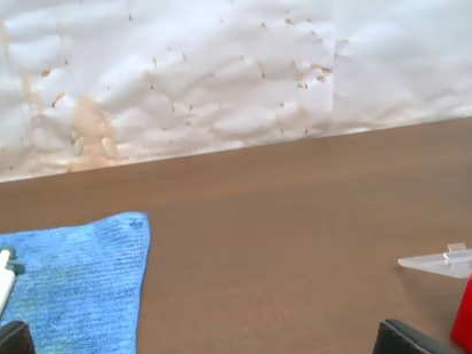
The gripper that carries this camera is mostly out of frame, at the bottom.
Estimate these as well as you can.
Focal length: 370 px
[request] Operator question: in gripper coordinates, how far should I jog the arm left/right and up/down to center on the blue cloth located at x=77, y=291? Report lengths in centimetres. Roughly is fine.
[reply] left 13 and down 16
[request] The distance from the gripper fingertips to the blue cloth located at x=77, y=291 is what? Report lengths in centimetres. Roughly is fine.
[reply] 29
